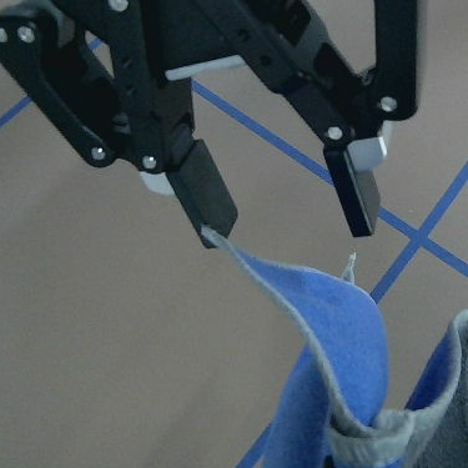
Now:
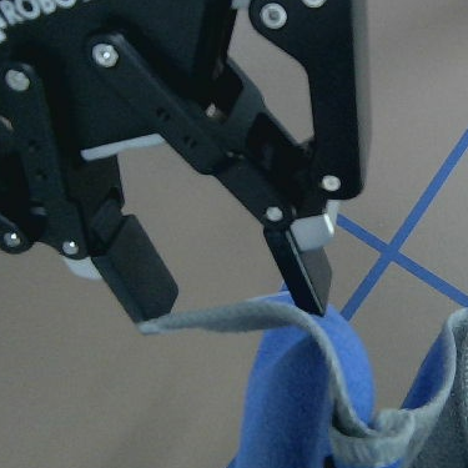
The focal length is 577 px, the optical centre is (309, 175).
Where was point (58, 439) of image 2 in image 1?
[93, 408]
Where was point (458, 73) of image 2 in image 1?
out of view
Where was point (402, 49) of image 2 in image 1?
[434, 38]
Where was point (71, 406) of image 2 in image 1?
[107, 376]
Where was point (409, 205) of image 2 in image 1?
[439, 192]
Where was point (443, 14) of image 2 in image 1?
out of view
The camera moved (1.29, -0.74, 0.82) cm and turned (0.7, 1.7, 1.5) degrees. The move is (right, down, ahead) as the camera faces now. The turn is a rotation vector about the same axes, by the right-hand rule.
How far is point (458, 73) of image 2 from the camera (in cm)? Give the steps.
In image 1: out of view, so can't triangulate
Estimated depth ≈ 58.9 cm
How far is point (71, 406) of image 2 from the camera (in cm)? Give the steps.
In image 1: (107, 376)
Lens distortion: small
Without the rotation = (107, 376) rotated by (-0.7, -1.7, -1.5) degrees = (92, 392)
Parallax in x = 92 - 71 = 21 px
Pixels from centre = 92 - 309 = -217 px
Depth = (focal length · move right - pixels from centre · move ahead) / parallax = (577 · 1.29 - (-217) · 0.82) / 21 = (744.33 - (-177.94)) / 21 = 922.27 / 21 = 43.9 cm
